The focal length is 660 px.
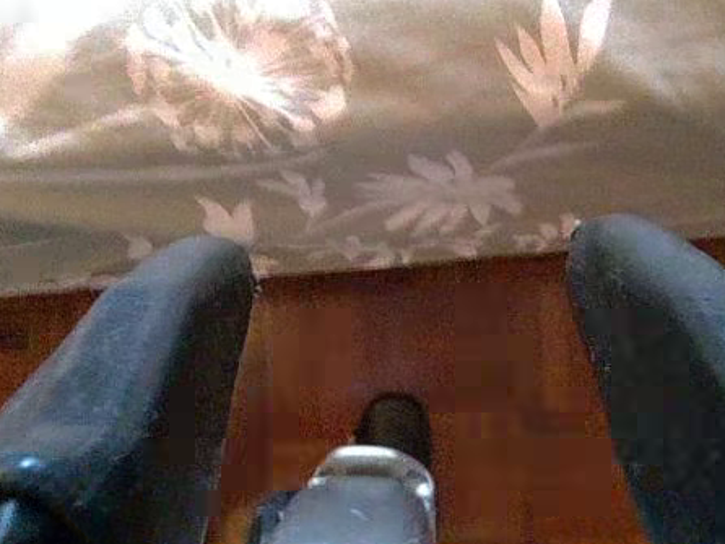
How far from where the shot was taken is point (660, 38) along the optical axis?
0.27 m

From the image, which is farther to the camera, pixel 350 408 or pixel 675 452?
pixel 350 408

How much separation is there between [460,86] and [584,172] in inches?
4.06

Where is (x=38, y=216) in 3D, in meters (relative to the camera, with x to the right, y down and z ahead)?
(-0.183, -0.031, 0.380)

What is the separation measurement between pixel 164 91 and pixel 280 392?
1.499ft

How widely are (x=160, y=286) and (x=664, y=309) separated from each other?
0.188 ft

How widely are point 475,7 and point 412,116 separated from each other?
57 millimetres

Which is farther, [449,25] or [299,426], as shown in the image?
[299,426]

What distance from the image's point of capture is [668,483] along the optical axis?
0.07 metres

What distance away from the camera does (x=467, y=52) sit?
0.28 m

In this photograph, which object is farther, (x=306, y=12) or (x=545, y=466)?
(x=545, y=466)

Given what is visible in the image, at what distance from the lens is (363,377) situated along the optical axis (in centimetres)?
69.6

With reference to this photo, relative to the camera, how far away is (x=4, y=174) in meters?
0.34

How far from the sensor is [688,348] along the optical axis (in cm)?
6.5

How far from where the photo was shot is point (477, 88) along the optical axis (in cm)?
28.7

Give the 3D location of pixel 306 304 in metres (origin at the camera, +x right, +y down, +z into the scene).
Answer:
(-0.060, 0.036, 0.704)

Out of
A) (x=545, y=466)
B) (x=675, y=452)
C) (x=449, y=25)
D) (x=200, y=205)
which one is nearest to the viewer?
(x=675, y=452)

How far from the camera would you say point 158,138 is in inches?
12.59

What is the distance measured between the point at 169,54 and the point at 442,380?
0.48m

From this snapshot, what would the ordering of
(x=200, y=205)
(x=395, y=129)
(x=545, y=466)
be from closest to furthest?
(x=395, y=129) → (x=200, y=205) → (x=545, y=466)

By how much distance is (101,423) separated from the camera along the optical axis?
2.31 inches

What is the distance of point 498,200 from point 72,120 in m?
0.23

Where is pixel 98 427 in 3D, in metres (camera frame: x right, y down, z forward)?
(-0.023, 0.014, 0.058)
